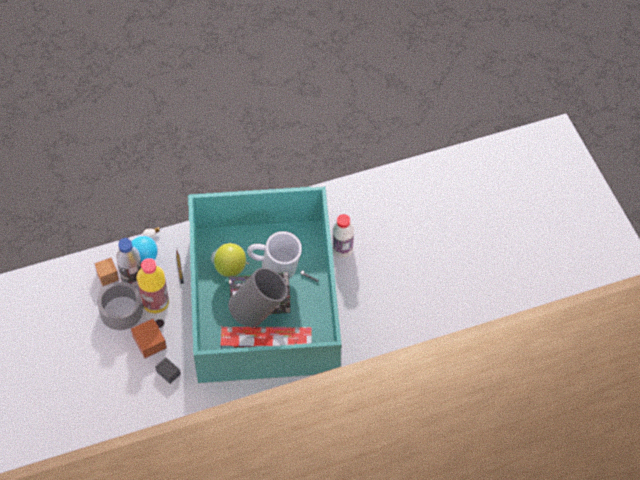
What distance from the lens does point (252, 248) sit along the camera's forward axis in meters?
2.90

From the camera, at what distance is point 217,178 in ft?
13.56

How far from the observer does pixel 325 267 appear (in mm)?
3020

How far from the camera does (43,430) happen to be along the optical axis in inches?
110.27

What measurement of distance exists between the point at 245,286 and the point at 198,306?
18.9cm

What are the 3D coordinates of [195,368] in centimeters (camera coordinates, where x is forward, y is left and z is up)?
(280.9, 25.5, -26.3)

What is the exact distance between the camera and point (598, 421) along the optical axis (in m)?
2.94

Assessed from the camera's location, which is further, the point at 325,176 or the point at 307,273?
the point at 325,176

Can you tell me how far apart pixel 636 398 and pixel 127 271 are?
1113 mm

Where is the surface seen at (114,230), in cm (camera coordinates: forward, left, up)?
(402.7, 60.3, 2.8)

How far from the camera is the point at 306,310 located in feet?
9.70

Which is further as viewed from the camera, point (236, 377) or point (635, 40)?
point (635, 40)

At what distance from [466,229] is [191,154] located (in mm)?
1340

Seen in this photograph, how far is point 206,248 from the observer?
3.05 m

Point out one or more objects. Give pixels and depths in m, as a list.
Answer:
- block (106,271): 2.971 m
- mug (279,253): 2.982 m

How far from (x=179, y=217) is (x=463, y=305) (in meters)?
1.32

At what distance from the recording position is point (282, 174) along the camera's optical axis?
414.2cm

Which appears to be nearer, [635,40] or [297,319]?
[297,319]
